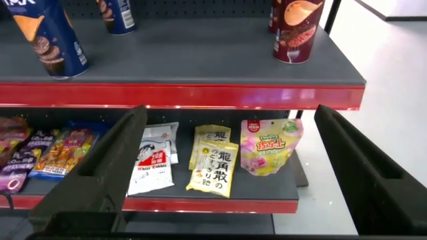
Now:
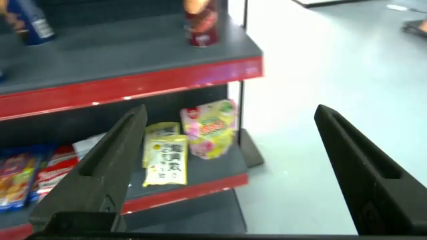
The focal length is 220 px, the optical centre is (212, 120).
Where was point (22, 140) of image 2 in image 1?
[86, 116]
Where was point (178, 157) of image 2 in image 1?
[226, 167]
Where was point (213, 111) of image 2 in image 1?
[276, 128]
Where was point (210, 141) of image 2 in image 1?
[263, 157]
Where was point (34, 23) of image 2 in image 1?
[122, 13]
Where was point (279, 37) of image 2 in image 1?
[348, 50]
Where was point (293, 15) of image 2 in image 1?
[370, 26]
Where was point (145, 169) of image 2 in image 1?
[191, 171]
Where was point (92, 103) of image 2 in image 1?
[163, 107]
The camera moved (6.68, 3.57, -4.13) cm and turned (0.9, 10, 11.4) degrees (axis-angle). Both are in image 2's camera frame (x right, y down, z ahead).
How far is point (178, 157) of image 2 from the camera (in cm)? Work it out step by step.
In image 1: (226, 167)
Lens distortion: small
Without the rotation = (226, 167) rotated by (-0.9, -10, -11.4) degrees = (197, 171)
Parallax in x = 197 − 178 = 19 px
Pixels from centre = 197 − 212 = -15 px
Depth = (focal length × move right − pixels from centre × move ahead) / parallax = (220 × 6.68 − (-15) × (-4.13)) / 19 = (1469.6 − 61.95) / 19 = 1407.65 / 19 = 74.1 cm
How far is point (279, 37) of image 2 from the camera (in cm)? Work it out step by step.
In image 1: (348, 50)
Lens distortion: small
Without the rotation = (348, 50) rotated by (-0.9, -10, -11.4) degrees = (285, 39)
Parallax in x = 285 − 279 = 6 px, too small to triangulate
Depth by eye ≈ 274.3 cm
